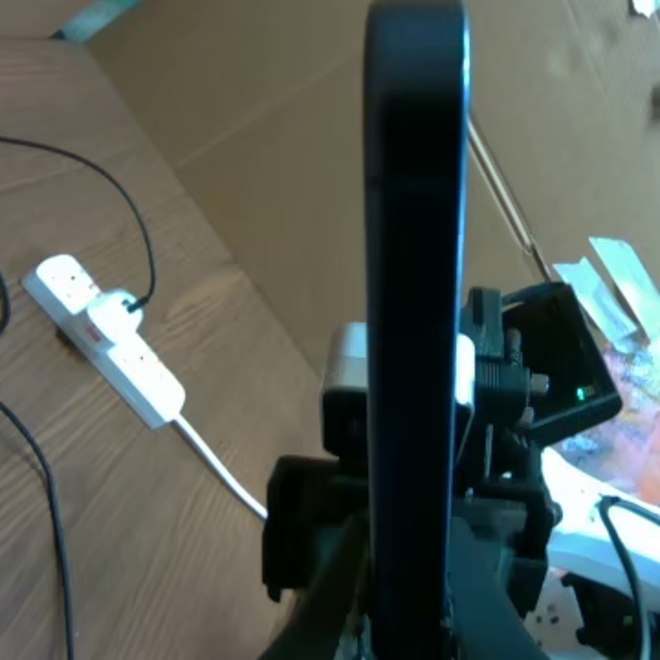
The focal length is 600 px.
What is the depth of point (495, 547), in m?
0.217
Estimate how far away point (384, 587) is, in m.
0.073
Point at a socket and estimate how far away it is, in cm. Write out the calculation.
Location: (59, 285)
Edges: (48, 259), (181, 407)
Size in pixels = sqrt((181 - 48)^2 + (407 - 259)^2) = 199 px
Actual size ≈ 20.5 cm
Depth = focal length * actual size / size in pixels = 600 * 20.5 / 199 = 61.8 cm
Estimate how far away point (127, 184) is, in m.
0.814
